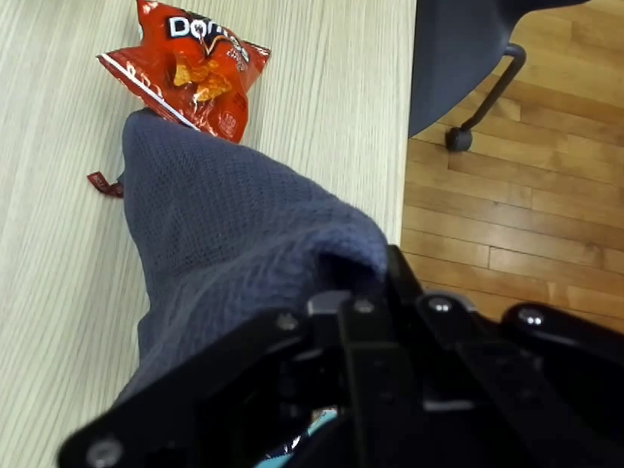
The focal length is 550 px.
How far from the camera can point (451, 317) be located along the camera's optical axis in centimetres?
12.3

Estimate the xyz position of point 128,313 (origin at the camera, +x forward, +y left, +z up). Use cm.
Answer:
(46.2, 15.7, -6.8)

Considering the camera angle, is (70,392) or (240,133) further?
(240,133)

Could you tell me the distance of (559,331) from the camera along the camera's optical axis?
0.393 feet

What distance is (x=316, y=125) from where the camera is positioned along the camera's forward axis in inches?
21.38

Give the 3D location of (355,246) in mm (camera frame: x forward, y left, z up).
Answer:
(156, -12, -3)

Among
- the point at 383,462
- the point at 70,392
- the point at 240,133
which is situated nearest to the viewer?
the point at 383,462

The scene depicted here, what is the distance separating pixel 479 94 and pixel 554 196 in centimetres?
32.4

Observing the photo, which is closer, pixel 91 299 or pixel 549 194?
pixel 91 299

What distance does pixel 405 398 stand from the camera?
0.089 metres

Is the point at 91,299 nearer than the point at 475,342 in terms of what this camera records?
No

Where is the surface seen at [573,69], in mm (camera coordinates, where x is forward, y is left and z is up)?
(1553, -709, 450)

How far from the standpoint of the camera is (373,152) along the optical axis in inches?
21.73

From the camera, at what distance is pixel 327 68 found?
0.559 meters

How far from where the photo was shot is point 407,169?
1.365 metres

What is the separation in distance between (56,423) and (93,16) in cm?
36.7

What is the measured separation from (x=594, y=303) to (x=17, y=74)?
4.553 ft

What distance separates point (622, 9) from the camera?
1643mm

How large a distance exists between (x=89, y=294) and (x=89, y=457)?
0.407 meters

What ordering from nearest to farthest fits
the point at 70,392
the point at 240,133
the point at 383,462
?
the point at 383,462 < the point at 70,392 < the point at 240,133

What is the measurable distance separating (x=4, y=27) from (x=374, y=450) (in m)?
0.546

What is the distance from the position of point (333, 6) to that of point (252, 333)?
529 mm

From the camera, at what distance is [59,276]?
454 millimetres
